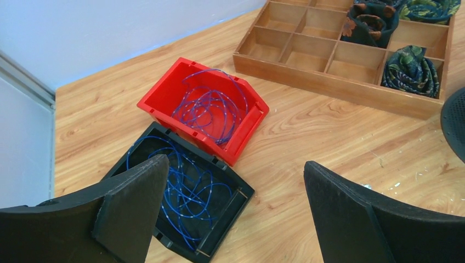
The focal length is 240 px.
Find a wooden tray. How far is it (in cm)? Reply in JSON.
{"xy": [293, 53], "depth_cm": 49.0}
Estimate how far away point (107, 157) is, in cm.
43.9
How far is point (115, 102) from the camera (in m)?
0.504
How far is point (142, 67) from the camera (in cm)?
54.3
